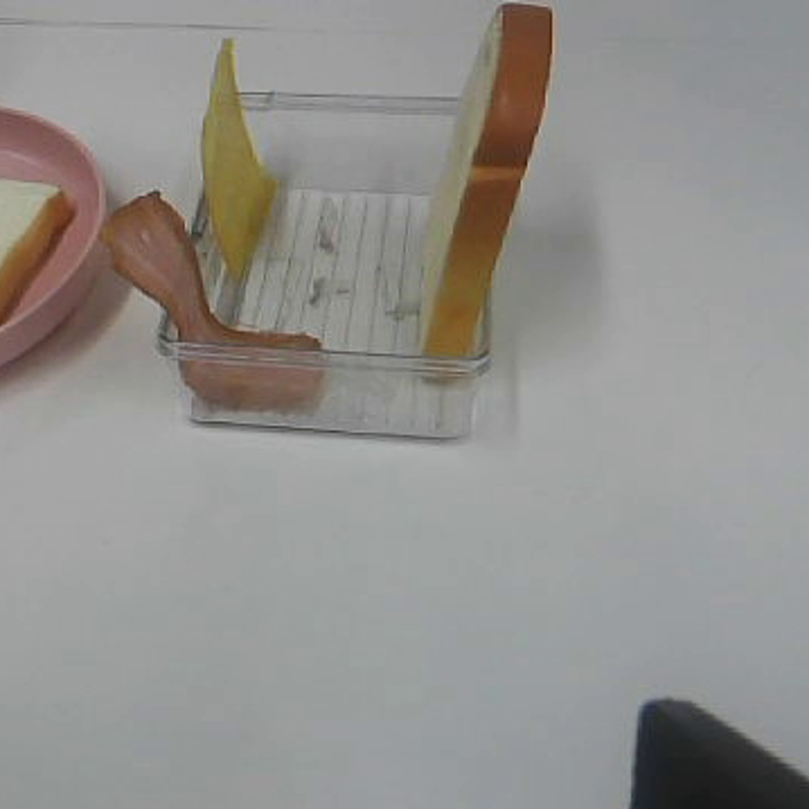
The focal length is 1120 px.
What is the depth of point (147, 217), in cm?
44.9
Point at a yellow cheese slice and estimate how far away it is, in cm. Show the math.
Pixel: (239, 185)
Endpoints: (218, 54), (252, 254)
Size in the image = √((252 − 218)² + (254 − 54)²) = 203 px
Real size ≈ 9.1 cm
Depth = focal length × real size / size in the image = 1120 × 9.1 / 203 = 50.2 cm
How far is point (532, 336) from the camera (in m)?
0.508
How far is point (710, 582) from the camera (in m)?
0.418
